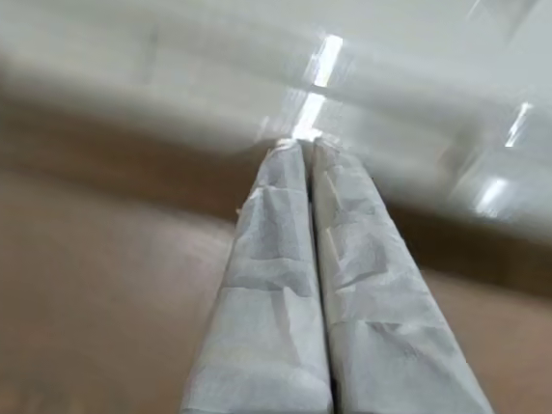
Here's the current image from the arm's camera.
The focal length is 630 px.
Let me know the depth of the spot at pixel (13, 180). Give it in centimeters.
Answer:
69.0 cm
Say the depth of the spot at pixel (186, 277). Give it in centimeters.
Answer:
75.1 cm
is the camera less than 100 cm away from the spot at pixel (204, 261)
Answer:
Yes
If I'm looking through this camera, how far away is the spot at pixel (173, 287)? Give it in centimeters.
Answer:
74.7 cm
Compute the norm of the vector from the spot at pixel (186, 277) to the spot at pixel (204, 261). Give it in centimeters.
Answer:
2.8 cm
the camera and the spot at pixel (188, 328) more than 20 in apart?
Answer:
Yes
